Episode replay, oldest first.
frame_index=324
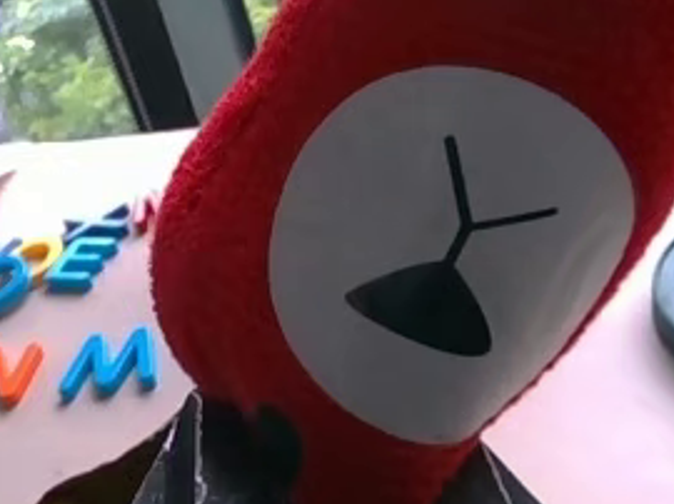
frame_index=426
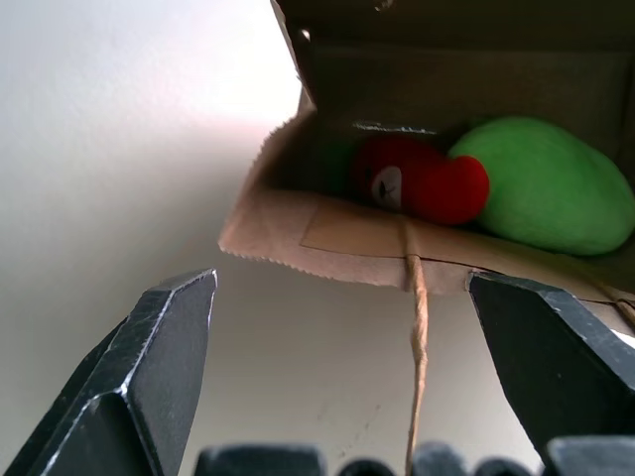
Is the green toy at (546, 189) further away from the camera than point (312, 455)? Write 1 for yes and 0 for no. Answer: 1
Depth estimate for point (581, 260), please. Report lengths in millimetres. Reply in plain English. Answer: Its depth is about 173 millimetres.
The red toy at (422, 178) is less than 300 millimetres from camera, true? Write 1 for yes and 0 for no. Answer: 1
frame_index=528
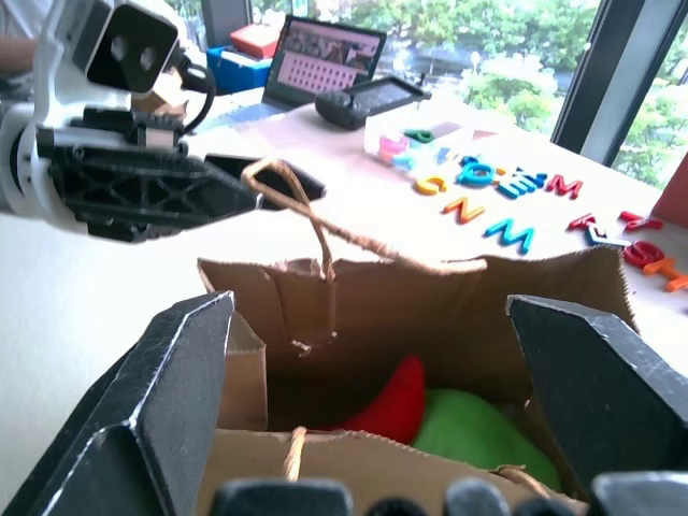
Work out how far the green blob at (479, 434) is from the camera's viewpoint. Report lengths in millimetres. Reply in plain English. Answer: The green blob at (479, 434) sits about 232 millimetres away.
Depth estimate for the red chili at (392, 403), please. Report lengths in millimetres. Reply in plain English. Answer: Looks like 228 millimetres.
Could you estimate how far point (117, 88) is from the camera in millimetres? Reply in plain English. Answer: Approximately 204 millimetres.
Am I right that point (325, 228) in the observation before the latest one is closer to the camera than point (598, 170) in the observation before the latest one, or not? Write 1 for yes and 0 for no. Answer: 1
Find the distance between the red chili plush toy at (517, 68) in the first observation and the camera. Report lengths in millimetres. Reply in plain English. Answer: It's about 59 millimetres away.
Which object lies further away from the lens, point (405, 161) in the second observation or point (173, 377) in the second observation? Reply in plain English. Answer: It would be point (405, 161) in the second observation.
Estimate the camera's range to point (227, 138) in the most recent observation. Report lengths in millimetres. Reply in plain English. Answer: 610 millimetres from the camera.
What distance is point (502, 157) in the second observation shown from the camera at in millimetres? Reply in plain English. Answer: 169 millimetres.
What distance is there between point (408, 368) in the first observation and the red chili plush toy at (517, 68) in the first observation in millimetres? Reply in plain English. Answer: Approximately 19 millimetres.
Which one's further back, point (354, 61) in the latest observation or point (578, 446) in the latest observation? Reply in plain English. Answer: Point (354, 61) in the latest observation, by depth.
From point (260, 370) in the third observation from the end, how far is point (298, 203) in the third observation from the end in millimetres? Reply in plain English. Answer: 12 millimetres or so.
